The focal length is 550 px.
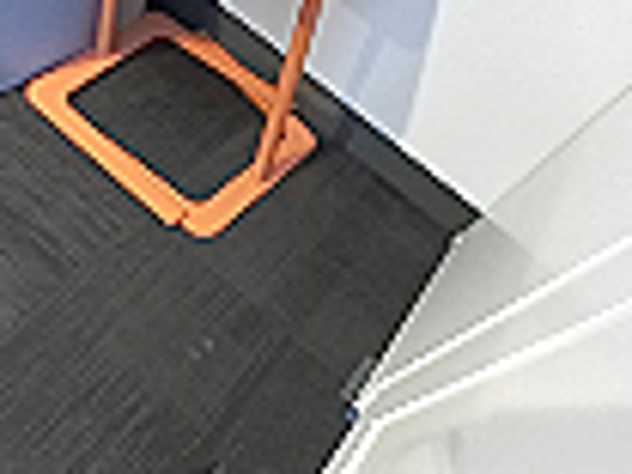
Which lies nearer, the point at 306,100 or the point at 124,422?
the point at 124,422

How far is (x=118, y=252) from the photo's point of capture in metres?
0.970

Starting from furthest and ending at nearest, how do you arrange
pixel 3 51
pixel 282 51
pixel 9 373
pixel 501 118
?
pixel 282 51
pixel 501 118
pixel 3 51
pixel 9 373

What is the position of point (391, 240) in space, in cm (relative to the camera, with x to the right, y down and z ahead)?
(17.0, 0.8, 123.9)

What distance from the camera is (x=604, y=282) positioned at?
52.1cm

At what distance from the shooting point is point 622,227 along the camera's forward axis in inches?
22.52

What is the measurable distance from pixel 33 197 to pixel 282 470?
2.135ft

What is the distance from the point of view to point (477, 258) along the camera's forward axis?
101.2cm

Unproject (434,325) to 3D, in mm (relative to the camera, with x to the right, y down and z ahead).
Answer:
(202, 151, 933)

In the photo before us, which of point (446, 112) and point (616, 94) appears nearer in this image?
point (616, 94)

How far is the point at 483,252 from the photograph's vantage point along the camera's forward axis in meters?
1.007

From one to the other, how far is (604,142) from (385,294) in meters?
0.501

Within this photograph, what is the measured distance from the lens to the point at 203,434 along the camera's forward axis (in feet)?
2.851

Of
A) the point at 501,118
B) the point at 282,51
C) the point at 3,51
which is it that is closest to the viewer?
the point at 3,51

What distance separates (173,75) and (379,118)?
1.541 ft

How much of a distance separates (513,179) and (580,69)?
259mm

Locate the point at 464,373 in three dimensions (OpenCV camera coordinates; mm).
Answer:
(179, 166, 658)

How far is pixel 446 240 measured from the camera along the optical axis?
130.7 cm

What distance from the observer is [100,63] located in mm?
1143

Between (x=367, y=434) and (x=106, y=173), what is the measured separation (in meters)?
0.679

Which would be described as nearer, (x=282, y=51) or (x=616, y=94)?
(x=616, y=94)

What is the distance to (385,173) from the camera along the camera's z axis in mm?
1311

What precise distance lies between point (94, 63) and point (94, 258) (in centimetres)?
45.0
